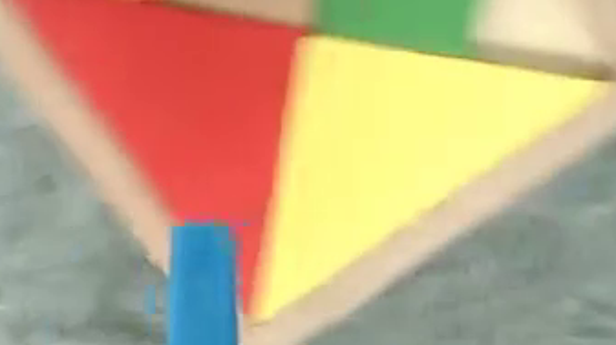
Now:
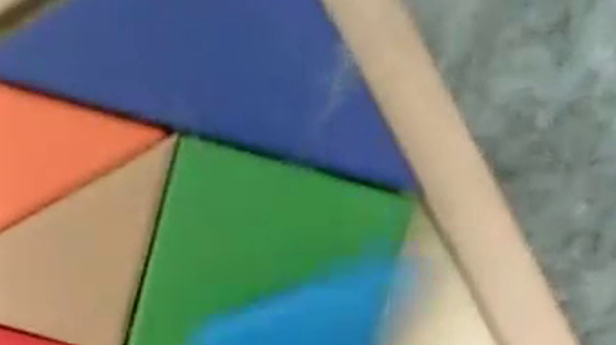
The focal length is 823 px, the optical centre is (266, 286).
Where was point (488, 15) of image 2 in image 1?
out of view
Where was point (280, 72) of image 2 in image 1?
out of view
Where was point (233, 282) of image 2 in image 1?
out of view
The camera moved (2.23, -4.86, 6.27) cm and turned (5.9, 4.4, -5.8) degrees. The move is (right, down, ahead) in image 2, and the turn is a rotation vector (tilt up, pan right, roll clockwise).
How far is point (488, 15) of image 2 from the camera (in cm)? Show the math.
Match in image 1: out of view, so can't triangulate
Depth ~ 12.5 cm
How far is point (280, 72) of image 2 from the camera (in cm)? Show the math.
Match in image 1: out of view, so can't triangulate
Depth ~ 12.0 cm
